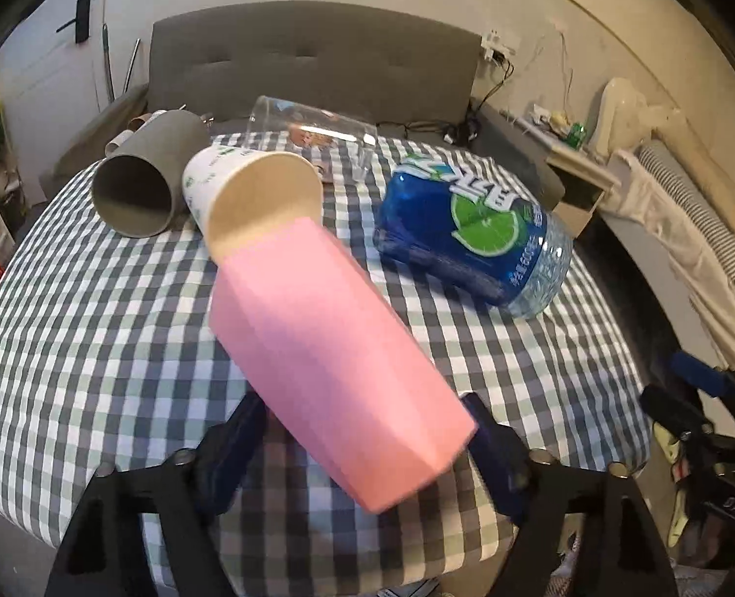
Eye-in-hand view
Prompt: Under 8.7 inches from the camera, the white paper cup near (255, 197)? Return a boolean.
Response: true

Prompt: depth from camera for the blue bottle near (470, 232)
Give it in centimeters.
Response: 14.9 centimeters

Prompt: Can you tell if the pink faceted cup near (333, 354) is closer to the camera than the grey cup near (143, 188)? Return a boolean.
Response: true

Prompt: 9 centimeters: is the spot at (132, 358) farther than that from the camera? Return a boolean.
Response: true

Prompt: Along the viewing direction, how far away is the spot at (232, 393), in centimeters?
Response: 12.5 centimeters

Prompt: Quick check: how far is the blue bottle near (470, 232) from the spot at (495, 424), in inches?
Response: 3.9 inches

